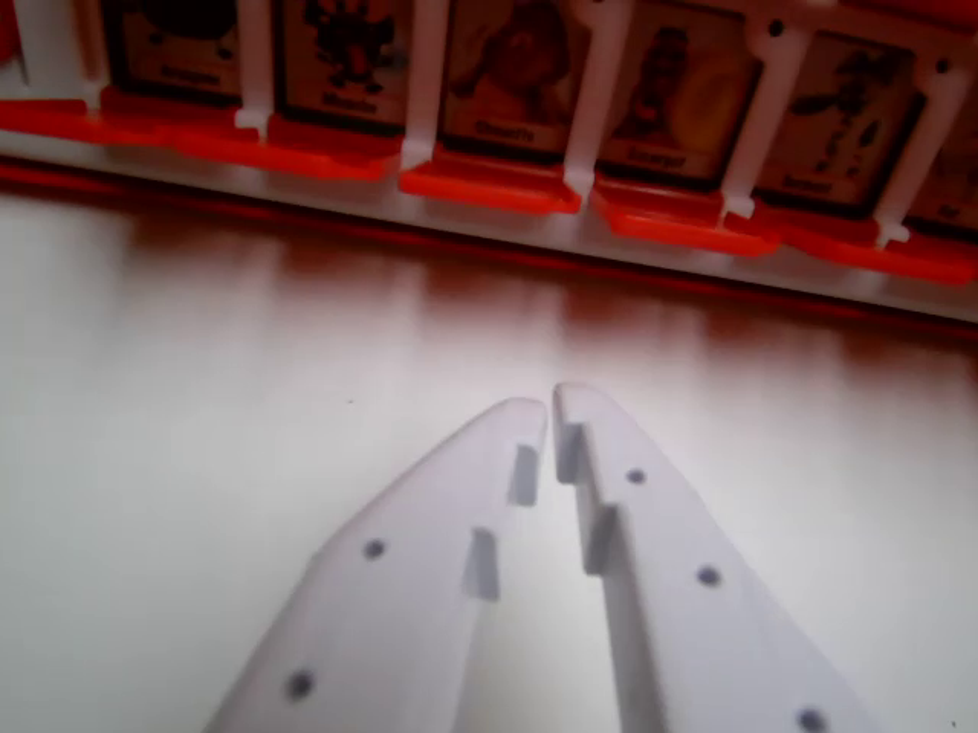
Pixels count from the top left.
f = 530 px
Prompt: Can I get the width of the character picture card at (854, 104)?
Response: 2.4 cm

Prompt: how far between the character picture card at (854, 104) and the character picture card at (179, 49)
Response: 12.7 cm

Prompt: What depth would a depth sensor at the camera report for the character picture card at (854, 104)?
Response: 9.8 cm

